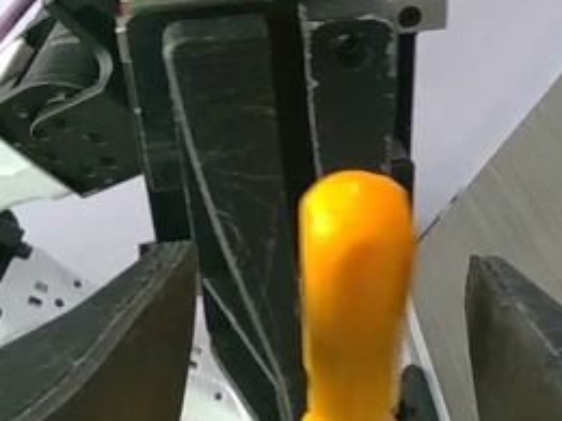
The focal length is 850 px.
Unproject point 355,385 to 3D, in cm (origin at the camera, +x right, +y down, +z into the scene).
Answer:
(1.3, 2.9, 14.3)

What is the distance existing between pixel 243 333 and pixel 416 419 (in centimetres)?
49.0

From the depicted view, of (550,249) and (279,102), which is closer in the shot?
(279,102)

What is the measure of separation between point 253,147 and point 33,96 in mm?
147

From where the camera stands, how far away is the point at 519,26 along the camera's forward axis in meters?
0.771

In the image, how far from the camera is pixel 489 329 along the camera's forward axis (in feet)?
0.372

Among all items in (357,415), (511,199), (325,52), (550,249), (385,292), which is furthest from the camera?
(511,199)

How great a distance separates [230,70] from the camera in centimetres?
18.4

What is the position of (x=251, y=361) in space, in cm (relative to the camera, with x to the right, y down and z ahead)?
(-0.7, 3.8, 22.1)

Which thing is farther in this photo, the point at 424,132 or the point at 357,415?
the point at 424,132

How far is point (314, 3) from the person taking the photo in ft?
0.623

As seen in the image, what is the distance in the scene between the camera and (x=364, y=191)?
0.389ft

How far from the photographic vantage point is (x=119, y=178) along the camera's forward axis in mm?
331

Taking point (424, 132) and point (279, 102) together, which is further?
point (424, 132)

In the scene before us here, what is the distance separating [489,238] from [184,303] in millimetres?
611

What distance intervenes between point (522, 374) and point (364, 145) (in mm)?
105

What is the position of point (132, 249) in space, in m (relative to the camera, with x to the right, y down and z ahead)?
(-0.152, 0.039, 0.899)

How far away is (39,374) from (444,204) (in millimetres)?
801

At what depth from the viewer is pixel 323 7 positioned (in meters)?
0.188

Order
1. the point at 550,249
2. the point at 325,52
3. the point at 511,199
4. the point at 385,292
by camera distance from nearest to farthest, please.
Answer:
the point at 385,292
the point at 325,52
the point at 550,249
the point at 511,199

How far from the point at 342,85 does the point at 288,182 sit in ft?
0.083

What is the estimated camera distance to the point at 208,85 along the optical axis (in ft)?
0.608

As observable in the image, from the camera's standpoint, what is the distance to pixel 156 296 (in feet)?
0.372
